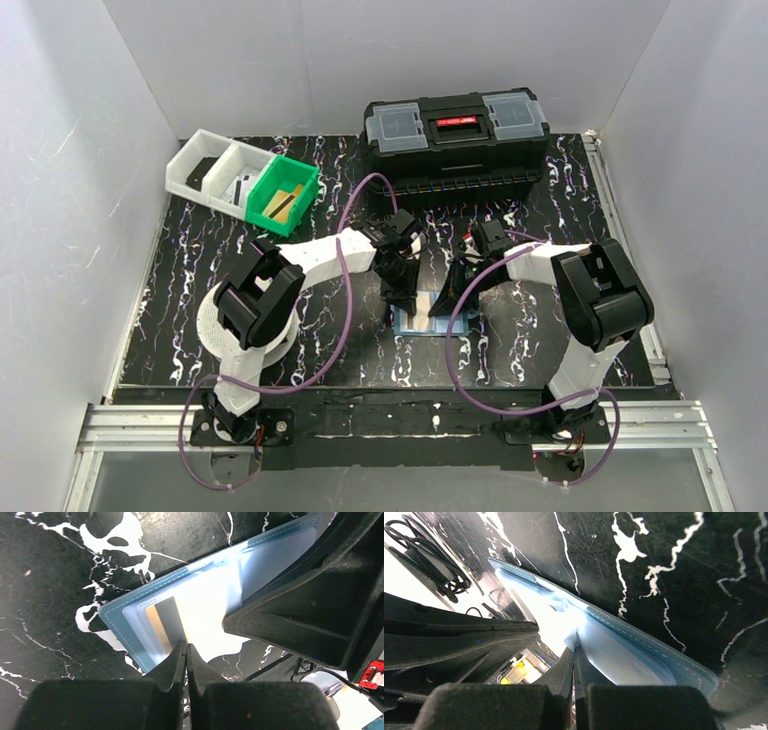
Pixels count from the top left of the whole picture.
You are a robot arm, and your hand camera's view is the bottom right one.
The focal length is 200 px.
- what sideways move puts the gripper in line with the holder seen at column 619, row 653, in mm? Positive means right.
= +23
